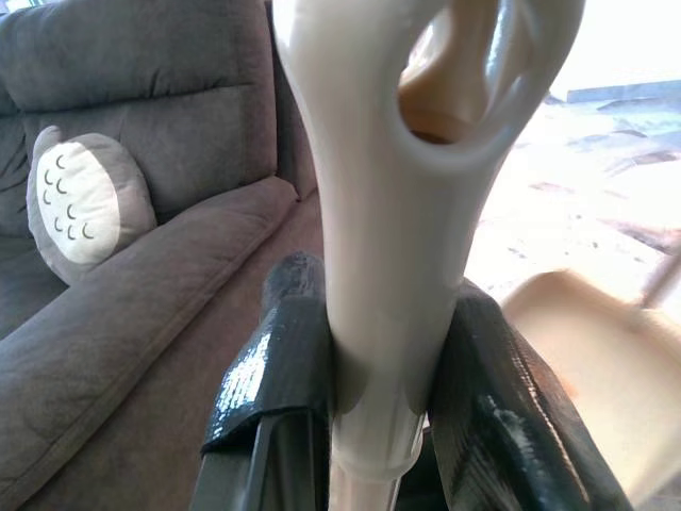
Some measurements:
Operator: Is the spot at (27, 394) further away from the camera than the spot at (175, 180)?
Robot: No.
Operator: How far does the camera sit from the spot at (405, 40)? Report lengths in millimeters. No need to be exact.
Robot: Around 63 millimetres.
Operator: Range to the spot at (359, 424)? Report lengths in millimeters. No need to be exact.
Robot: Around 85 millimetres.
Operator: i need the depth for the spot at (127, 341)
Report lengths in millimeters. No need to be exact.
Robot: Around 534 millimetres.
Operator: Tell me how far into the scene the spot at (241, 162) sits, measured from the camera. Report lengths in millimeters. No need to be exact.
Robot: Around 812 millimetres.
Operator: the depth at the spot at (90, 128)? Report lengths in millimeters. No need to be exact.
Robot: Around 911 millimetres.
